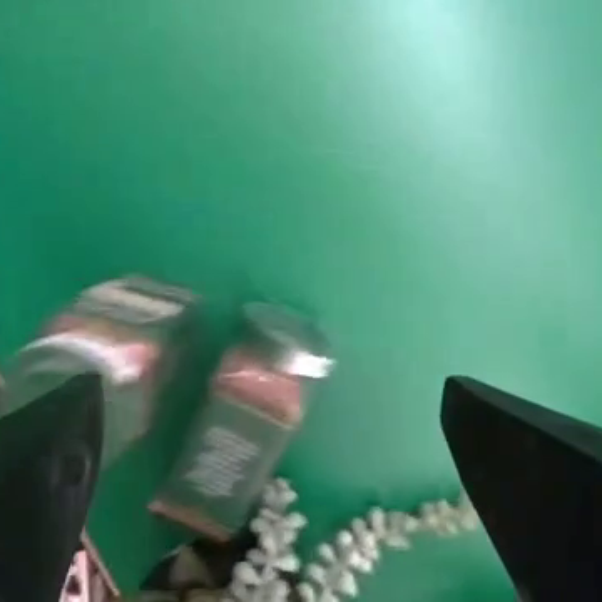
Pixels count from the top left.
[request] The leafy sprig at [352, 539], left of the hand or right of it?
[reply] Right.
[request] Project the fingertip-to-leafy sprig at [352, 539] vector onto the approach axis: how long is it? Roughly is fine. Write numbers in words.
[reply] One hundred twenty-seven millimetres.
